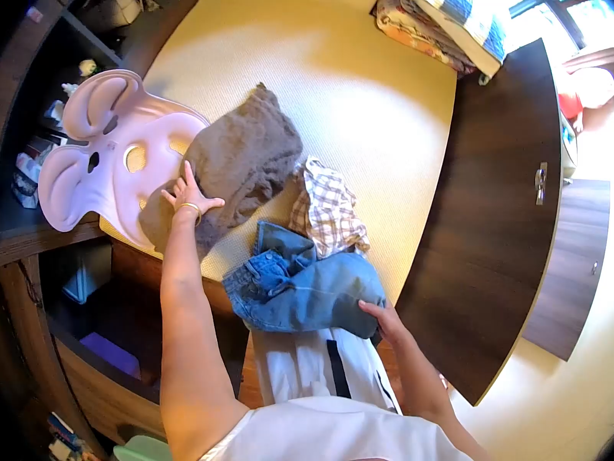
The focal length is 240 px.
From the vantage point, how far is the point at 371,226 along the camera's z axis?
659mm

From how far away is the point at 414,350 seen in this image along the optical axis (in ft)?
1.301

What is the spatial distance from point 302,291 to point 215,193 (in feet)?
1.054

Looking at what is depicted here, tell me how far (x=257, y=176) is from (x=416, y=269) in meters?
0.552

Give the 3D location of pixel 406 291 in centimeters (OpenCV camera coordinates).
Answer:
(31.9, 19.8, 69.8)

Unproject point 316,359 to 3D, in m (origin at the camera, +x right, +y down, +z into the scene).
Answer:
(0.023, 0.352, 0.576)

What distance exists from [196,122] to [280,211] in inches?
13.61

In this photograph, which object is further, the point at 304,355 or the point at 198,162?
the point at 304,355

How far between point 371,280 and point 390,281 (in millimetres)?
230

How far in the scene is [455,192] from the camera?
631 millimetres

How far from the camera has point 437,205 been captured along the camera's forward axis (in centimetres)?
67.8

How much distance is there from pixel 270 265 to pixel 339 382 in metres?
0.334

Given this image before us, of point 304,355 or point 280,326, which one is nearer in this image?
point 280,326

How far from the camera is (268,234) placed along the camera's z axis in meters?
0.596

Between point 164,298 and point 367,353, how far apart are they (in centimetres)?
67.1

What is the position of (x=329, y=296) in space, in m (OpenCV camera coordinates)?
(0.050, 0.149, 0.516)

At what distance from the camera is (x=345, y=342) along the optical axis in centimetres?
69.3

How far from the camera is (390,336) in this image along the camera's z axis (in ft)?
1.461

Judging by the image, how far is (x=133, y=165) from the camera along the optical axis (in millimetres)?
542

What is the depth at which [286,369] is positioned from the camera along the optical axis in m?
0.578
